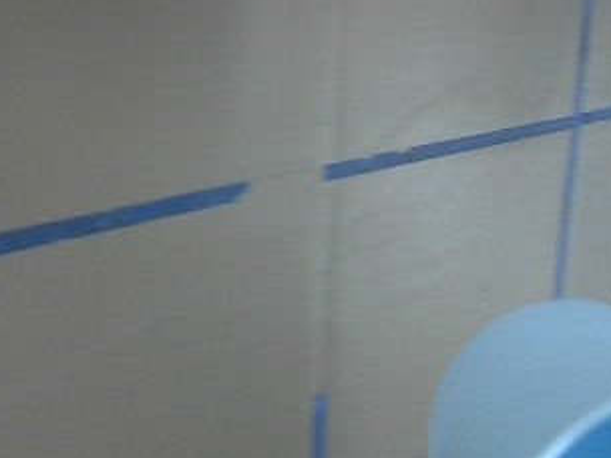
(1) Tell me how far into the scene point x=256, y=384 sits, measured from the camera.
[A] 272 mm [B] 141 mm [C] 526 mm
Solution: [C] 526 mm
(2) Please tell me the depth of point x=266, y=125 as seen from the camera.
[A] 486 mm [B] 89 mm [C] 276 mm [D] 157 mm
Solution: [A] 486 mm
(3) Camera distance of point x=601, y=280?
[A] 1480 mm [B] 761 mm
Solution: [B] 761 mm
